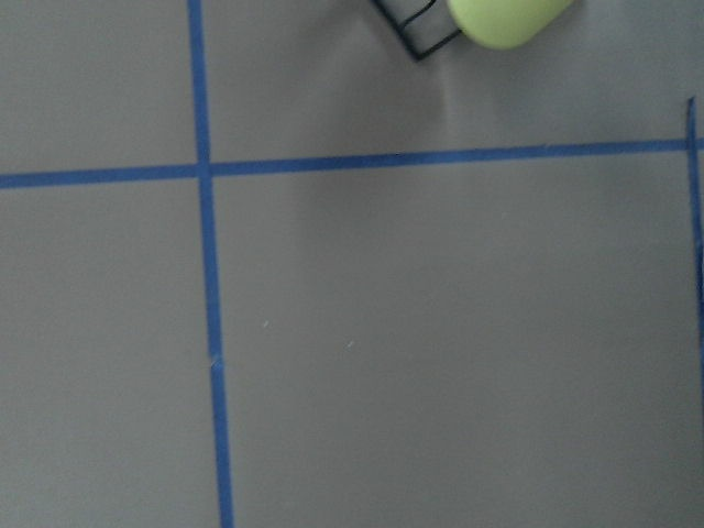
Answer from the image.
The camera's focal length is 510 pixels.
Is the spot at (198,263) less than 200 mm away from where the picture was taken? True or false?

False.

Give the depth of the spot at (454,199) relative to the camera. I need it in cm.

40.3 cm.

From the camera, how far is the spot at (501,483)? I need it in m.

0.407 m.

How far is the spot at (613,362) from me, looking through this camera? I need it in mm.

423 mm.

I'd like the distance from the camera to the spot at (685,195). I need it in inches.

17.1 in.

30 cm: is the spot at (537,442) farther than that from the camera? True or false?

True.

